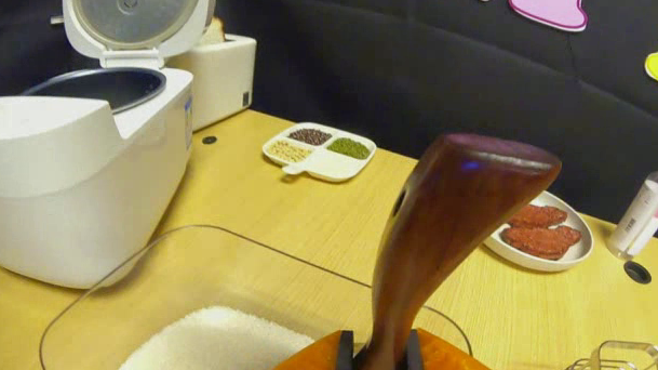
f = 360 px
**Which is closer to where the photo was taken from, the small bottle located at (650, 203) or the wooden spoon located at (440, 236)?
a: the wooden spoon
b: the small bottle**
a

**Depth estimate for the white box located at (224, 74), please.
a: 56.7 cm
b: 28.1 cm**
a

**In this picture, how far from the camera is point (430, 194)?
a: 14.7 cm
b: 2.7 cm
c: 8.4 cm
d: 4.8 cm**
c

